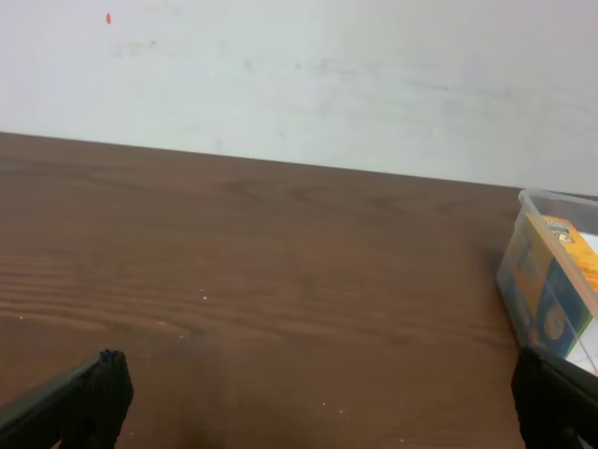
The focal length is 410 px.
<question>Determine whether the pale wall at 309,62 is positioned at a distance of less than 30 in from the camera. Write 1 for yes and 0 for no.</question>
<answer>1</answer>
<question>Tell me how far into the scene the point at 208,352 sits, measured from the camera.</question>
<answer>302 mm</answer>
